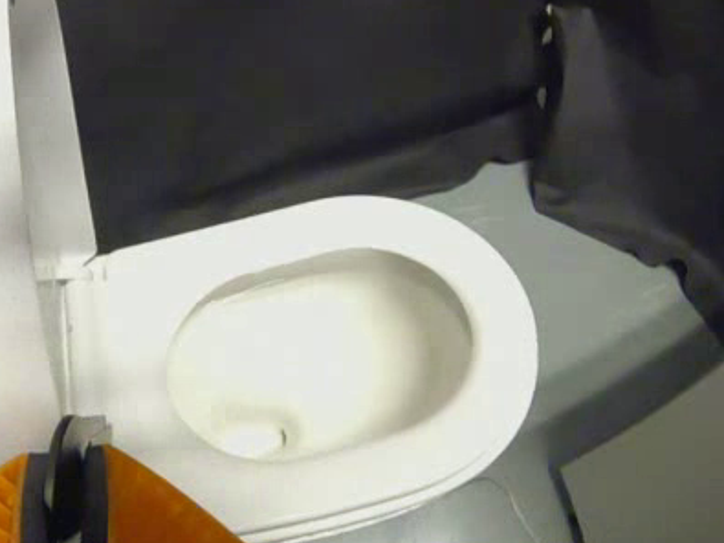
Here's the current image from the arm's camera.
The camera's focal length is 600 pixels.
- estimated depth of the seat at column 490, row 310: 20.9 inches
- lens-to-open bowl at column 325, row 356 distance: 23.2 inches
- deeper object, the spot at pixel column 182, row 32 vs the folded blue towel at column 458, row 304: No folded blue towel in view
